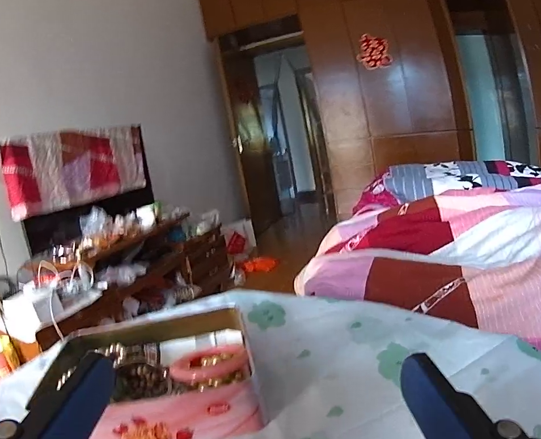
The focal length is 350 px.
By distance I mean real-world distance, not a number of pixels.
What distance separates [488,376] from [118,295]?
1392 mm

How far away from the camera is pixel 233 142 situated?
331.2 centimetres

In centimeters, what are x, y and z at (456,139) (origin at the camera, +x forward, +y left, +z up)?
(260.9, -157.8, 71.3)

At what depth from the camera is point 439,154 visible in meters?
2.691

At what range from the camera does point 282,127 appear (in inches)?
165.97

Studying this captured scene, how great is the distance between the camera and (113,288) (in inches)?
50.37

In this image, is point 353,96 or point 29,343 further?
point 353,96

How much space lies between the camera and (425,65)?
254.4 cm

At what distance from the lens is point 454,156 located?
8.693 ft

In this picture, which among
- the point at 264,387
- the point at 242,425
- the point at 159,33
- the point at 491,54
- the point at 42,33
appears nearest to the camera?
the point at 242,425

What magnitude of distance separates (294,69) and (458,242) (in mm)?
3774

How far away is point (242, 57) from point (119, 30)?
5.852 feet

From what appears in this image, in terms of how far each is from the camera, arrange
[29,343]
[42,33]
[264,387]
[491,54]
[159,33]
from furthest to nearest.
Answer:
[491,54]
[159,33]
[42,33]
[29,343]
[264,387]

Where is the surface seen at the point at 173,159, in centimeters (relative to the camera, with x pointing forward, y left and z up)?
(245.8, 70.2, 45.0)

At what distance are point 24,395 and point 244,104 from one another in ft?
11.579

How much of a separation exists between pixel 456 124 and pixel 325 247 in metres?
2.254

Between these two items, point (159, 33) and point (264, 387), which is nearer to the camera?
point (264, 387)

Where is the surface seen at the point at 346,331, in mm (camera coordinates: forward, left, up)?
(331, -77, -111)

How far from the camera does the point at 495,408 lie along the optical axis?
17.6cm

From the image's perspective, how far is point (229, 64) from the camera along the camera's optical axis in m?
3.289

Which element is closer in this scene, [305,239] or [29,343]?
[29,343]

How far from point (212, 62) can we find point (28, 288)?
2793mm

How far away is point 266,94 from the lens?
4.140 m
